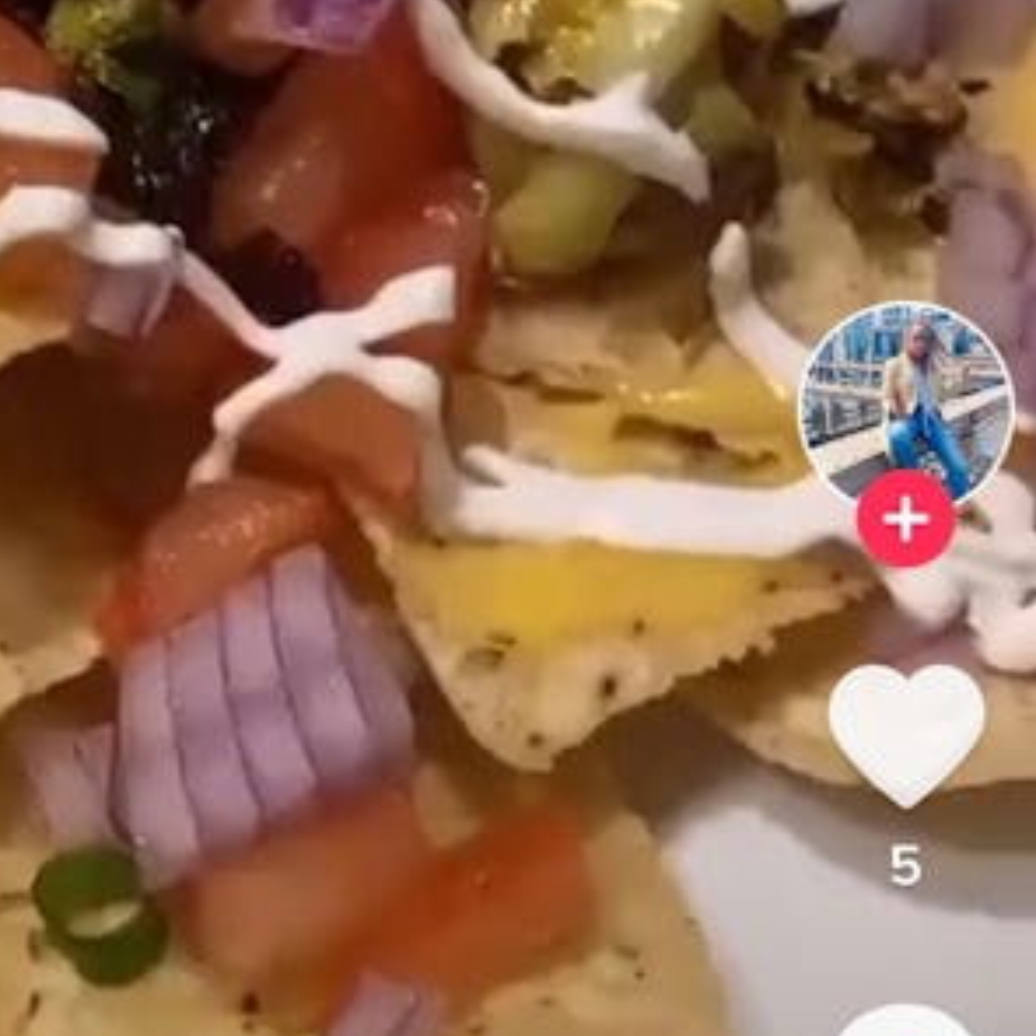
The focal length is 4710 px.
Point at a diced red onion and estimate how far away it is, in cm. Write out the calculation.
Pixel: (253, 715)
Opposite edges: (127, 834), (362, 617)
Size in the image = sqrt((362 - 127)**2 + (834 - 617)**2) = 320 px
True size ~ 2.3 cm
Distance = focal length * true size / size in the image = 4710 * 2.3 / 320 = 33.9 cm
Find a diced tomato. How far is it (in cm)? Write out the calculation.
Pixel: (355, 407)
Opposite edges: (327, 477), (460, 173)
Size in the image = sqrt((460 - 327)**2 + (477 - 173)**2) = 332 px
True size ~ 2.4 cm
Distance = focal length * true size / size in the image = 4710 * 2.4 / 332 = 34.0 cm
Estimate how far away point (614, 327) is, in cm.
34.7
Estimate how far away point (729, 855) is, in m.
0.33
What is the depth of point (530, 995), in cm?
32.3
